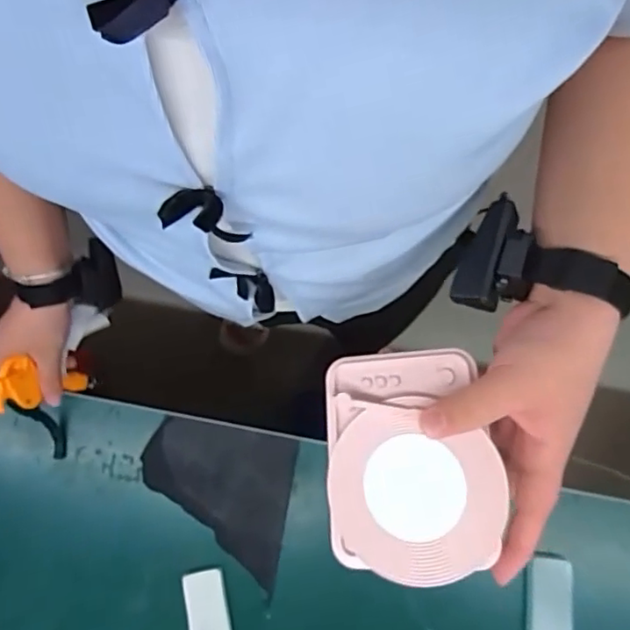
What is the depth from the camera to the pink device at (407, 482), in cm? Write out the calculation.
Edges: (417, 351), (417, 588)
Real size parallel to the image plane: about 14.7 cm
Size in pixels = 588 - 351 = 237 px
Focal length: about 580 px
Distance = focal length * real size / size in pixels = 580 * 14.7 / 237 = 36.0 cm
